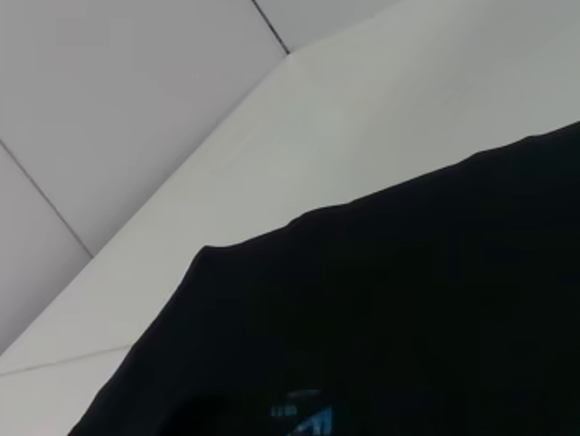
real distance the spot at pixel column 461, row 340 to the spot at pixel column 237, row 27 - 828 mm.
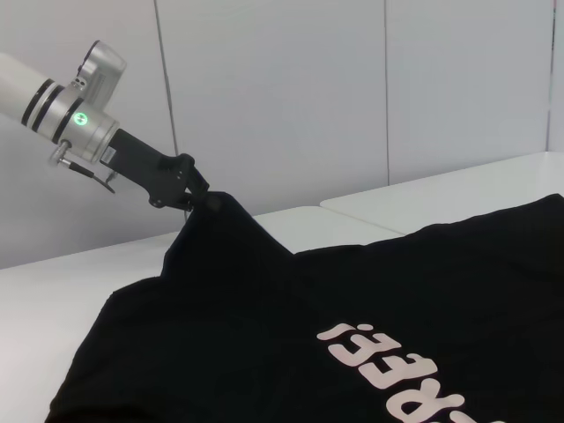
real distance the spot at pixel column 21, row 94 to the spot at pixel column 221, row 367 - 351 mm.
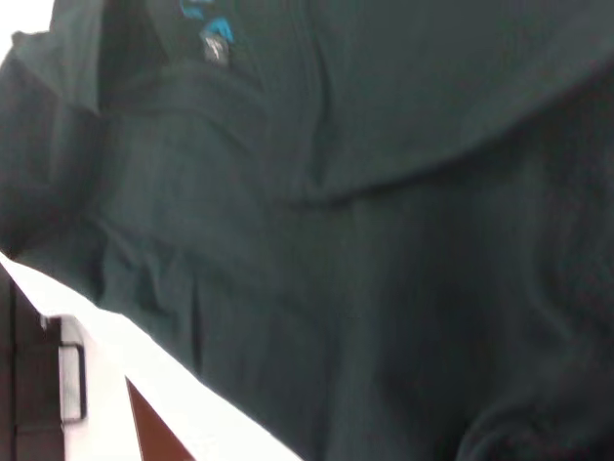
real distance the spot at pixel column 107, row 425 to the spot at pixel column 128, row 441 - 50 mm.
